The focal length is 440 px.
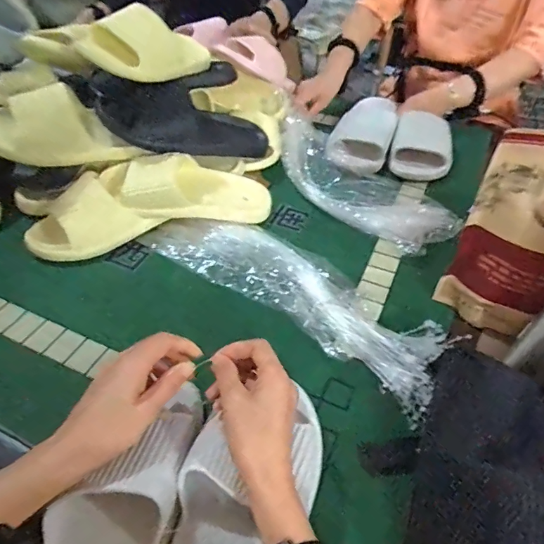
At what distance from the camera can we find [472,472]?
16.01 inches

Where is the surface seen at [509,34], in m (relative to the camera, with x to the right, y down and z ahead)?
(0.494, -0.494, 0.915)

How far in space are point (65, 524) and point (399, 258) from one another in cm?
49.2

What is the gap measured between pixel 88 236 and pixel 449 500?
51.8 centimetres

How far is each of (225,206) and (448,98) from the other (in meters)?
0.519

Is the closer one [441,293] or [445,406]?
[445,406]

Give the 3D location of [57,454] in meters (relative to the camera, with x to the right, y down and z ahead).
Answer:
(-0.162, 0.138, 0.334)

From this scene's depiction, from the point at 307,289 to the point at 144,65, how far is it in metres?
0.397

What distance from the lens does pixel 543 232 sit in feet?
1.447

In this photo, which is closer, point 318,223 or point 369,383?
point 369,383

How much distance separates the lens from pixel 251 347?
401mm

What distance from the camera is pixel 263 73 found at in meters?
0.834

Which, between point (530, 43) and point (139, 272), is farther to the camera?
point (530, 43)

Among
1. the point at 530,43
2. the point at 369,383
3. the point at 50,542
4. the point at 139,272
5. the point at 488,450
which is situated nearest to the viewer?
the point at 50,542

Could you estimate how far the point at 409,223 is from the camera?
24.60 inches

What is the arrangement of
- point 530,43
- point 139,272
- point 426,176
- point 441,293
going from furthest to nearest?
point 530,43 > point 426,176 > point 139,272 > point 441,293

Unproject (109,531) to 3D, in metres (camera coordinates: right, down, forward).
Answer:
(-0.128, 0.204, 0.346)

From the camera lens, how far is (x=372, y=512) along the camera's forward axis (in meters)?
0.402

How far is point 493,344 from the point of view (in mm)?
526

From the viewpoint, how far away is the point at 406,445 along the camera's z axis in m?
0.435

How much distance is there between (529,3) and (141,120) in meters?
0.800

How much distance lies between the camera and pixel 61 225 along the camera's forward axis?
1.892 ft

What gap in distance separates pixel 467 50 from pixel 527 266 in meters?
0.731
